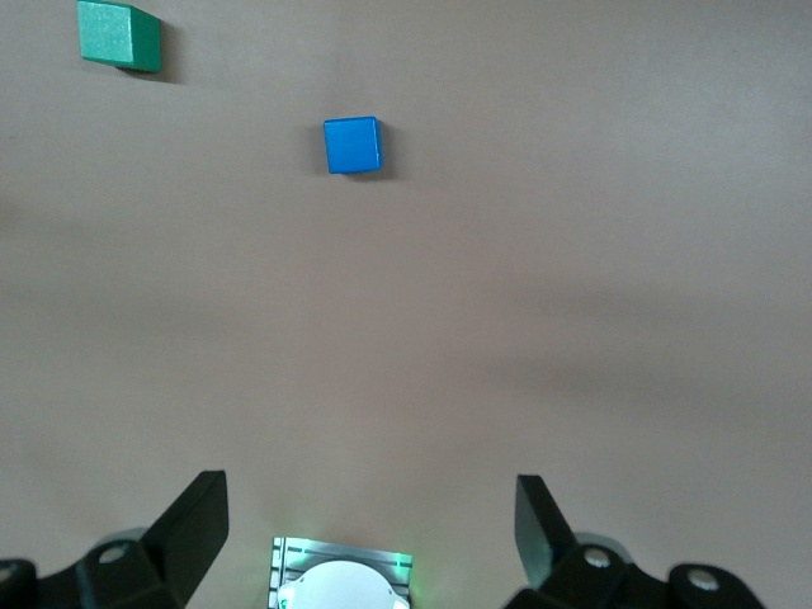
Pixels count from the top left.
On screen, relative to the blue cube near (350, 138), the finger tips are lower.
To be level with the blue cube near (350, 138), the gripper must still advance 12.9 in.
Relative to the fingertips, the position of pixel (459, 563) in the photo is lower.
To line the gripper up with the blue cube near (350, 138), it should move 1.6 in left and 7.2 in up.
